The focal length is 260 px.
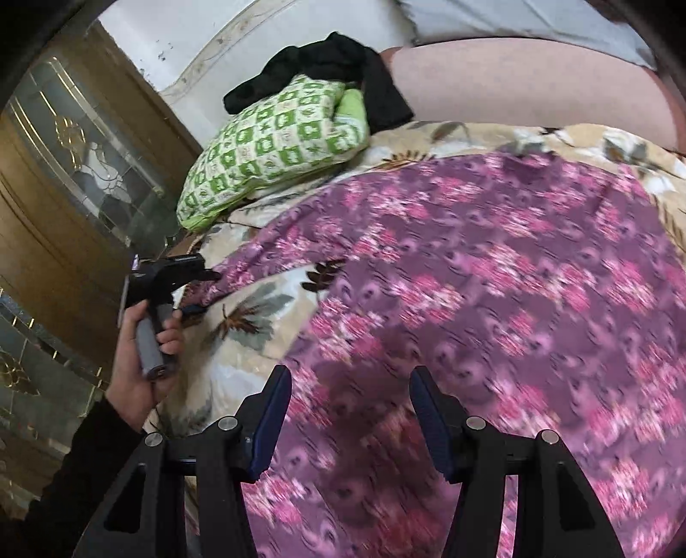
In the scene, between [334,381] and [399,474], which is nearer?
[399,474]

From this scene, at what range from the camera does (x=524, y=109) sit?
0.941 feet

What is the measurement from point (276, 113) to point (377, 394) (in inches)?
19.89

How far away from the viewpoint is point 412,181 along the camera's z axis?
1.082 feet

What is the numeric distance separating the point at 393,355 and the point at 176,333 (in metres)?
0.245

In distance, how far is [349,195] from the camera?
0.380 meters

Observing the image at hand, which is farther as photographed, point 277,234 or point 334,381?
point 277,234

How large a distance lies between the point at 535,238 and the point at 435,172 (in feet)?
0.583

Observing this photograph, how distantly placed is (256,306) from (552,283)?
0.347m

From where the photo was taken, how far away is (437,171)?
12.96 inches

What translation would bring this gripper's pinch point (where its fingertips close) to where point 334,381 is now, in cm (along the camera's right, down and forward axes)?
(-1.0, 3.2, 9.9)

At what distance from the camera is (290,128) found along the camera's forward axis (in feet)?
1.302

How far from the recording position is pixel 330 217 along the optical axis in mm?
379

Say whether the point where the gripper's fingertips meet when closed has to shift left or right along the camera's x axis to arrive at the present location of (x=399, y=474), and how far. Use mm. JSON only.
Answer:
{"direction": "right", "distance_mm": 37}

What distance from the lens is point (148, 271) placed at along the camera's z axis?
26.8 cm

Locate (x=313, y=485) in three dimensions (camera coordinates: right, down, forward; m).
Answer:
(-0.026, 0.152, 0.183)

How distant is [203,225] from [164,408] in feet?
1.542

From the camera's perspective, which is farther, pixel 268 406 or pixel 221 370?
pixel 221 370

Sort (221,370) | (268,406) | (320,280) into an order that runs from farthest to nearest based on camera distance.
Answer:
(320,280) → (221,370) → (268,406)

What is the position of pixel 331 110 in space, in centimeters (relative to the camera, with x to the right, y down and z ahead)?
(-2.5, -36.2, 39.8)

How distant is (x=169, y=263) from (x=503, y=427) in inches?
15.72

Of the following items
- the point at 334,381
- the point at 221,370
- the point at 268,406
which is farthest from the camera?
the point at 221,370

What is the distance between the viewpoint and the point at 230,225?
56.4 cm

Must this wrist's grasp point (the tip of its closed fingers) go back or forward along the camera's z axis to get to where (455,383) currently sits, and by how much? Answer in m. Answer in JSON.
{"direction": "forward", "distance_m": 0.056}

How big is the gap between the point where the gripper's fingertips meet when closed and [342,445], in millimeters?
104

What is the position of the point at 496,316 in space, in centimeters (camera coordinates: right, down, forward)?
(13.2, 1.1, 20.3)

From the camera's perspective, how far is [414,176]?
33.6 cm
